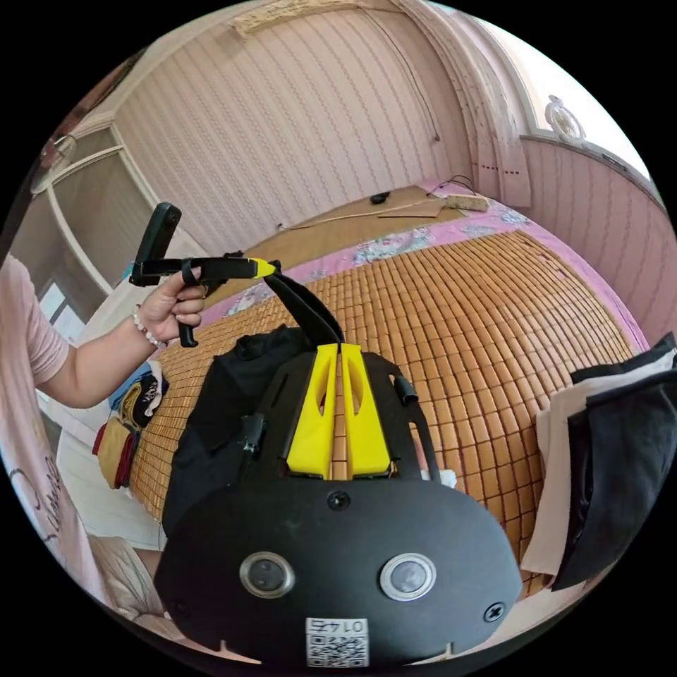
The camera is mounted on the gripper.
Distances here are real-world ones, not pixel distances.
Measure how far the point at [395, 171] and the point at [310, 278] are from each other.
about 125.7 centimetres

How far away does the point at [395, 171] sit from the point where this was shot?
about 110.6 centimetres

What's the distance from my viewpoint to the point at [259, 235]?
about 149.4 centimetres

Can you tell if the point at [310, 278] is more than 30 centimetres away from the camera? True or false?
true

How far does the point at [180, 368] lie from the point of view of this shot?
about 71.2 centimetres

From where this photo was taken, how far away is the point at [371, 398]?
about 8.2 centimetres

